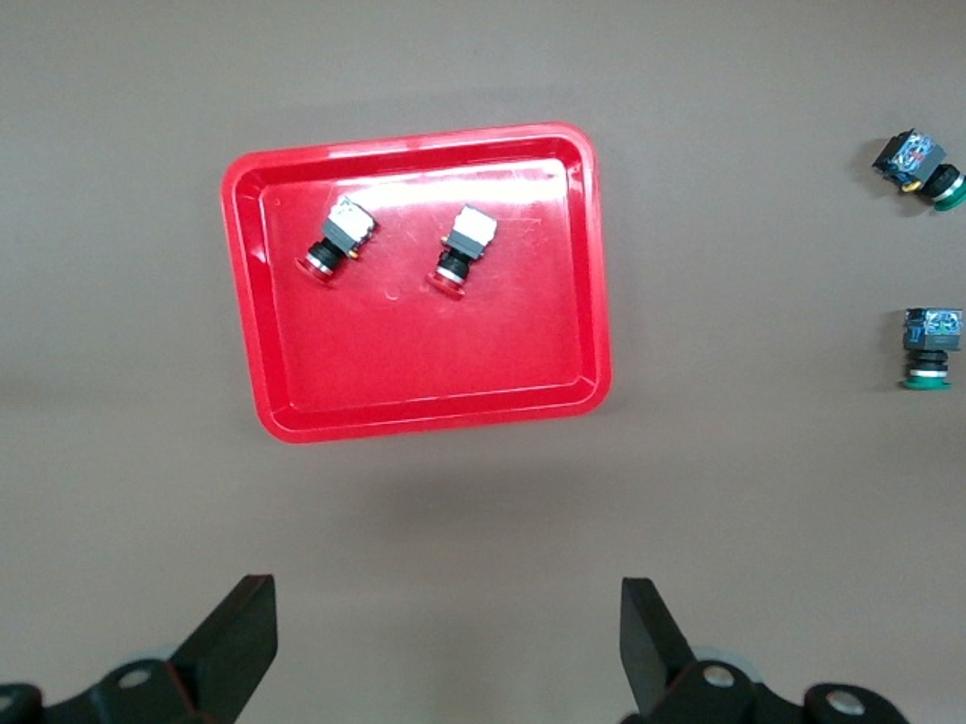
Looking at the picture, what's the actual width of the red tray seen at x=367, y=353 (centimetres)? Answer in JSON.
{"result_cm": 33.0}

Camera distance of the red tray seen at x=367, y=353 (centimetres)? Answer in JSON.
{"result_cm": 56.1}

